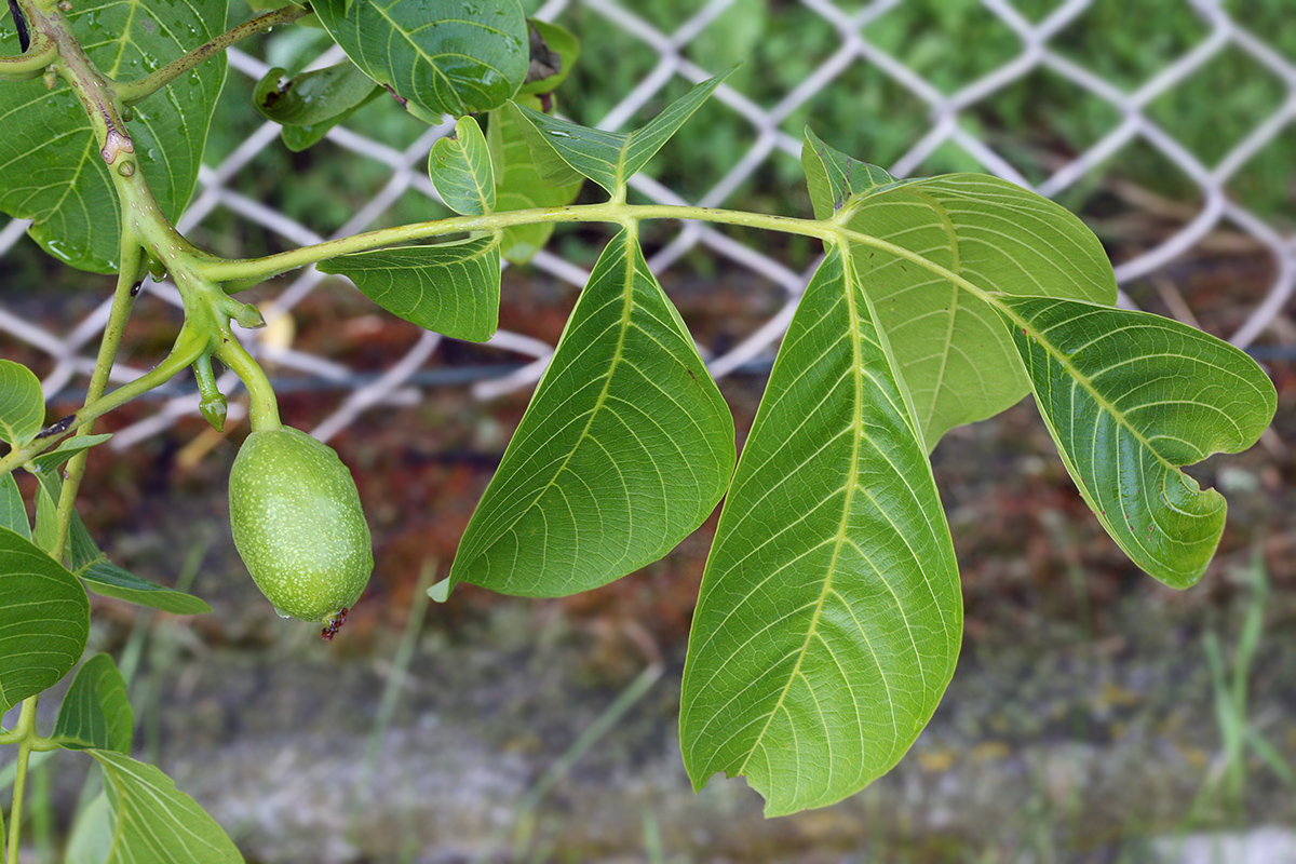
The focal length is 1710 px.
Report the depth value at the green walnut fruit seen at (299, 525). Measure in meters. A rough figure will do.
Approx. 0.35 meters.

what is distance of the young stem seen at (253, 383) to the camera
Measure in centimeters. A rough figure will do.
Approx. 35 centimeters.

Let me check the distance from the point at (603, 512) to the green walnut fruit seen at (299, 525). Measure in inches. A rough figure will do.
Approx. 3 inches.

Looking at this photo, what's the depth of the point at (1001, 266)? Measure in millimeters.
Approx. 387 millimeters.

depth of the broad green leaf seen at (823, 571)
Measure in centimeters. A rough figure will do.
Approx. 35 centimeters.

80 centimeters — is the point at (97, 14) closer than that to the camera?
Yes.

